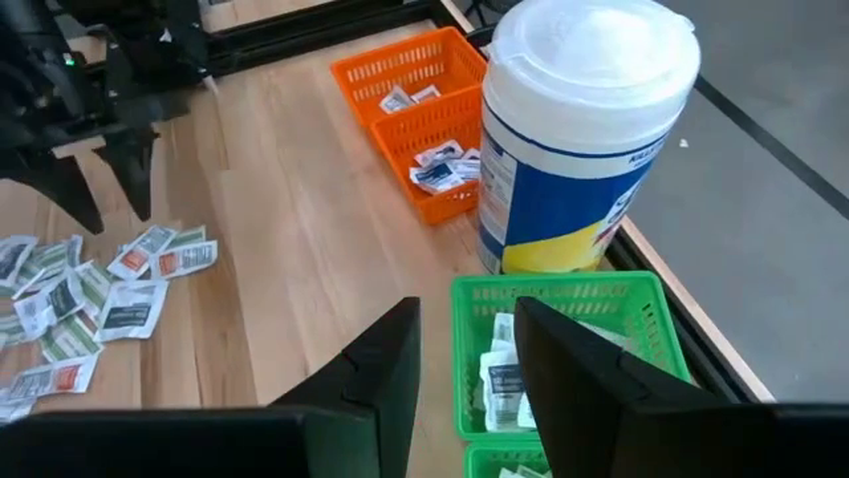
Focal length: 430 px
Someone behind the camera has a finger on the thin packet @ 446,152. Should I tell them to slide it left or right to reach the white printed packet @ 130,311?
Left.
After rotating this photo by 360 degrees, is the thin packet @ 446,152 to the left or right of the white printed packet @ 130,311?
Right.
